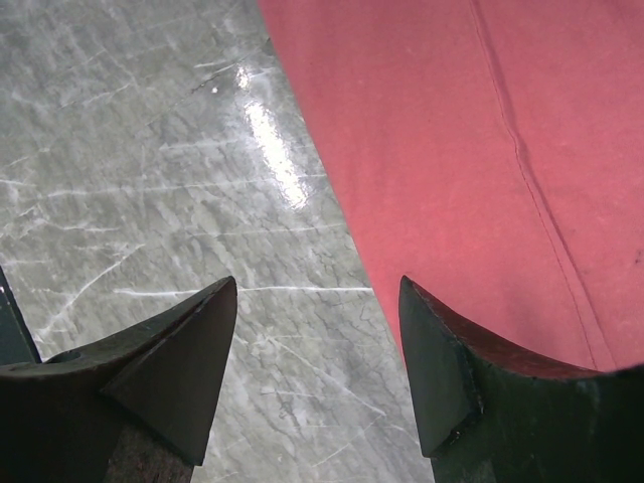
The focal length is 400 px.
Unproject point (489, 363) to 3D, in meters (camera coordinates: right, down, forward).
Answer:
(0.028, 0.022, 0.070)

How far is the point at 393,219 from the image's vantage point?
0.797ft

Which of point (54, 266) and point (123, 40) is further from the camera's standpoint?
point (54, 266)

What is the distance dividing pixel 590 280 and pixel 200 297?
20.7cm

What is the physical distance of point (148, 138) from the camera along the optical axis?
29.0 cm

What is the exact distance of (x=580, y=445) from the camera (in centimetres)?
4.6

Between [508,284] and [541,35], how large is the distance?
0.451ft

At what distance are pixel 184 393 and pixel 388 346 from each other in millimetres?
174

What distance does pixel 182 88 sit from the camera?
0.912 feet

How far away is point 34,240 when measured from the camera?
0.330 metres

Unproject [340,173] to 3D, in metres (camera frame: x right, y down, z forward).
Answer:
(0.007, -0.041, 0.249)

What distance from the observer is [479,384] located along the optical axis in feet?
0.227

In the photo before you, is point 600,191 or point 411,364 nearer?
point 411,364

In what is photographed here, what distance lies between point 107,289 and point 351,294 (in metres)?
0.199

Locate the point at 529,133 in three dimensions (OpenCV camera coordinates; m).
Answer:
(0.111, -0.059, 0.218)

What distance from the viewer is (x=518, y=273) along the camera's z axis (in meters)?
0.227

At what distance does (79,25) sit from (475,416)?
0.369m

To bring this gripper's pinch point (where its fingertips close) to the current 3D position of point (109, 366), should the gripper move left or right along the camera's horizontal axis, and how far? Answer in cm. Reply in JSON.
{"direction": "left", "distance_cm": 3.4}

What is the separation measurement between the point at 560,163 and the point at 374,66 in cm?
11.9

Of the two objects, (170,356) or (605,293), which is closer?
(170,356)

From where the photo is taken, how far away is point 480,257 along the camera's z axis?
0.761 ft

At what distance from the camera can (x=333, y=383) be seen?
267 millimetres

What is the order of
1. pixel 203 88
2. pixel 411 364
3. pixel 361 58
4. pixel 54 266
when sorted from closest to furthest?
pixel 411 364
pixel 361 58
pixel 203 88
pixel 54 266

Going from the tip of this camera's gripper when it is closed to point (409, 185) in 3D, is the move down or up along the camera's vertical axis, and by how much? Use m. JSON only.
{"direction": "up", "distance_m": 0.051}

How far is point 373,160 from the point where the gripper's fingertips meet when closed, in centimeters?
11.9

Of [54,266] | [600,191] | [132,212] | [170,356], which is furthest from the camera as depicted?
[54,266]

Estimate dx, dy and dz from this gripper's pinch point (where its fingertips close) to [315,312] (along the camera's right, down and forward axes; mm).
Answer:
(-4, 30, 116)
